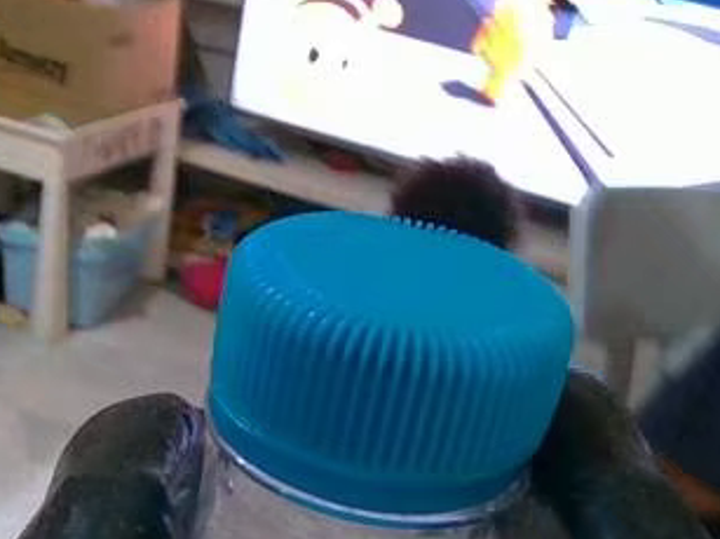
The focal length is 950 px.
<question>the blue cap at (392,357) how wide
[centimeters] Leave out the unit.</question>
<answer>3</answer>
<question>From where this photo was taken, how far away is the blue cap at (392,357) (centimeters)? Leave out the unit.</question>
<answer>7</answer>
